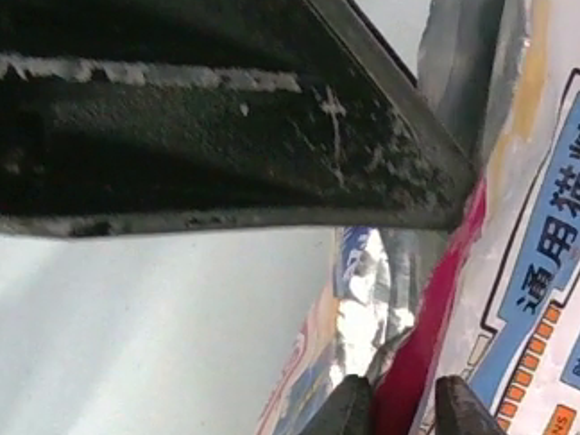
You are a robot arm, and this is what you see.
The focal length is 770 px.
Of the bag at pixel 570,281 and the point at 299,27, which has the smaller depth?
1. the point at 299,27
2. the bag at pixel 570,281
1
